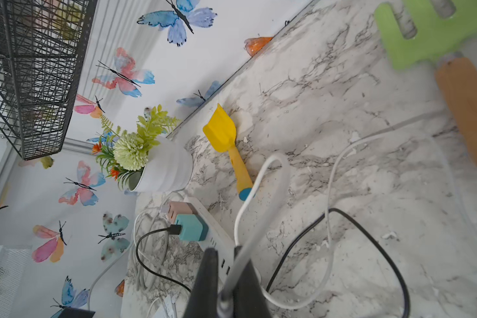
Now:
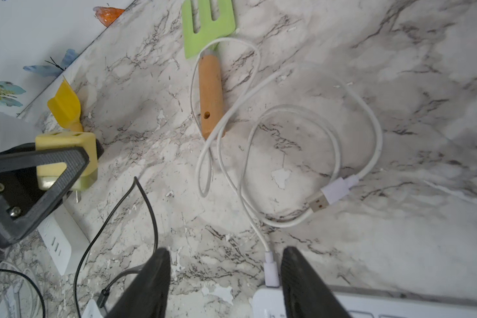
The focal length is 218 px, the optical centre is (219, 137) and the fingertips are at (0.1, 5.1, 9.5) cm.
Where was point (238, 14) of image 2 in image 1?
out of view
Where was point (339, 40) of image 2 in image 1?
out of view
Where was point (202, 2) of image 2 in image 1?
[413, 2]
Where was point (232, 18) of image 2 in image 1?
out of view
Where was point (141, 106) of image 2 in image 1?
[319, 129]
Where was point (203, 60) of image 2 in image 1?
[451, 65]
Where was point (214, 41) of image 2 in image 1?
[452, 41]
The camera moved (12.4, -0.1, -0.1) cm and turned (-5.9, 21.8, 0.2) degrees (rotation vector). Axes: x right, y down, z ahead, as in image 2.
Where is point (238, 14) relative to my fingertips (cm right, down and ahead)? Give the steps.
Match in image 1: out of view, so can't triangulate
Estimated depth ≈ 23.6 cm
Right of the camera ≈ 2.0 cm
Down from the camera ≈ -12.5 cm
From the fingertips = (right, down, depth) - fingertips = (2.0, -12.5, 23.6) - (0.1, 5.1, 9.5) = (1.9, -17.6, 14.1) cm
Would the fingertips close on that exact spot? no
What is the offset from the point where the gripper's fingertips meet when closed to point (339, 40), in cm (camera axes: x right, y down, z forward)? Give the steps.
Match in image 1: out of view, so can't triangulate
Estimated depth ≈ 17.5 cm
Right of the camera ≈ 9.6 cm
Down from the camera ≈ -7.3 cm
From the fingertips = (right, down, depth) - fingertips = (9.6, -7.3, 17.5) - (0.1, 5.1, 9.5) = (9.5, -12.4, 8.0) cm
Would the fingertips close on that exact spot? no
